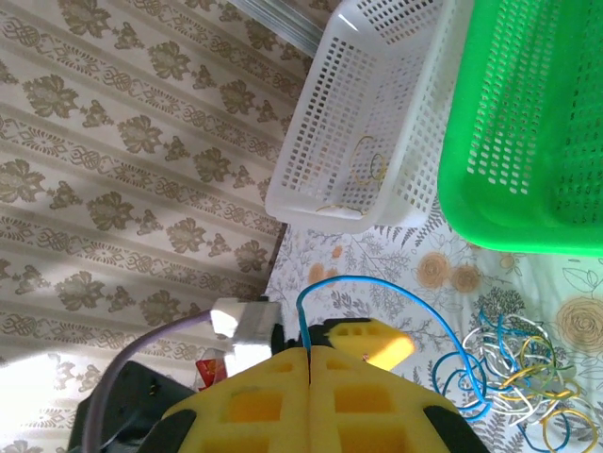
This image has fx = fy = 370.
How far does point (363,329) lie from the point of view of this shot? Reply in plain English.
Along the camera's viewing axis, point (363,329) is 28.5 cm out.
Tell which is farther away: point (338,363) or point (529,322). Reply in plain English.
Of point (338,363) and point (529,322), the more remote from the camera is point (529,322).
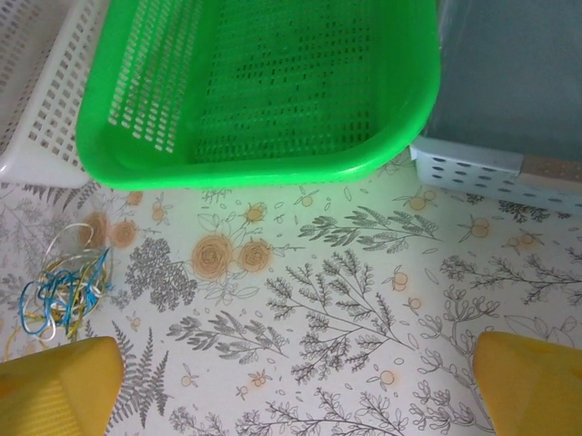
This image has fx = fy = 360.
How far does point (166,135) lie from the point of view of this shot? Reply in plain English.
Along the camera's viewing axis, point (166,135) is 34.1 cm out.
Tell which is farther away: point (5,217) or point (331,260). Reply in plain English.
Of point (5,217) and point (331,260), the more remote from the camera is point (5,217).
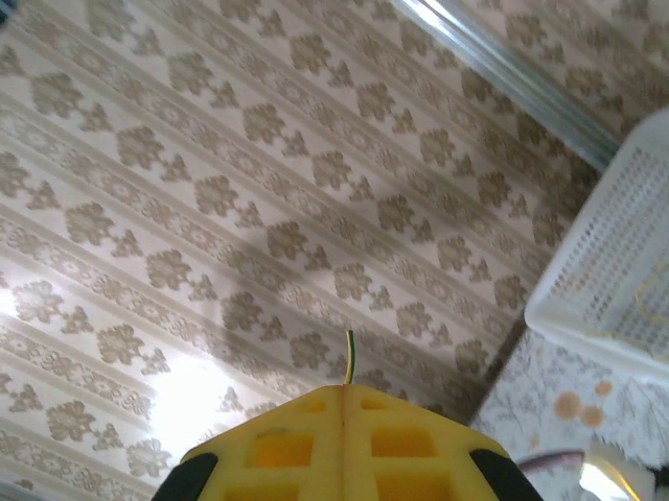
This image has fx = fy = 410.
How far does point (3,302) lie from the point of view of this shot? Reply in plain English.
Along the camera's viewing axis, point (3,302) is 60.9 cm out.
